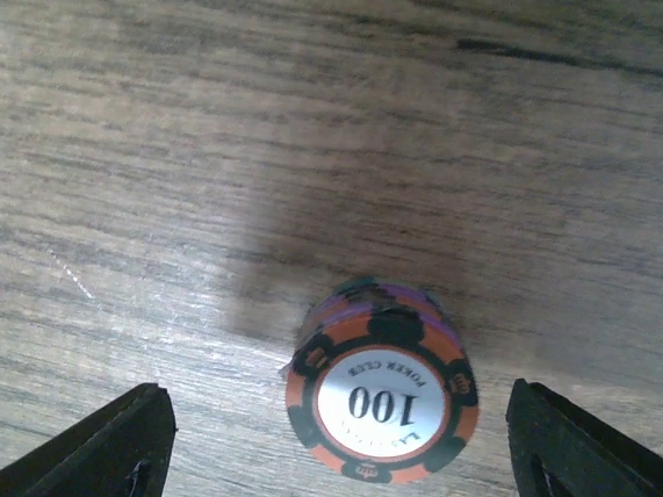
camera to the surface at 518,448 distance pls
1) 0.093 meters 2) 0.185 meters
1
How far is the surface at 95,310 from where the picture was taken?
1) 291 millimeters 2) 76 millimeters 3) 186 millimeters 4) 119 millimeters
4
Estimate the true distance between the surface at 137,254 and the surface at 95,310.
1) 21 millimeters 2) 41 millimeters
1
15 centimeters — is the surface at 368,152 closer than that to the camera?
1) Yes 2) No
1
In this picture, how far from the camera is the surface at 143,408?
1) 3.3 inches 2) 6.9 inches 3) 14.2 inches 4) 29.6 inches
1
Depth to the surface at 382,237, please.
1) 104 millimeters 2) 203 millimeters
1
